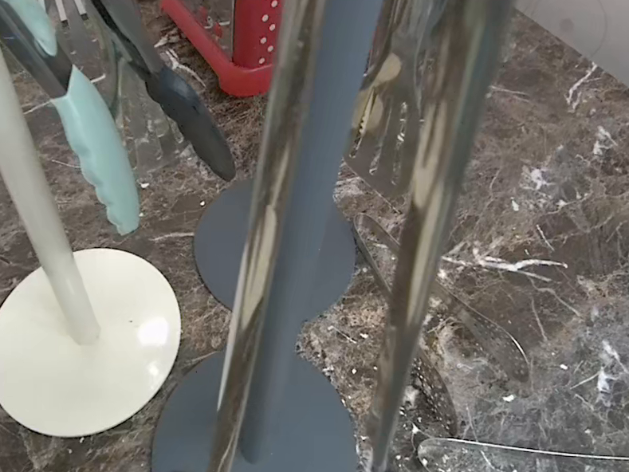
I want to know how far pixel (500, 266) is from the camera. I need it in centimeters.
48.8 cm
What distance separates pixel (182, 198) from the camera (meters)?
0.480 m
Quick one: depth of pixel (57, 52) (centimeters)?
18.0 cm
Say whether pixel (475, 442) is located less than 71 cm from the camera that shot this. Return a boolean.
true
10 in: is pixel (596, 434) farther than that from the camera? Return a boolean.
true
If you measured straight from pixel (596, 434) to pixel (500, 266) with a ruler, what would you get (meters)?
0.138 m
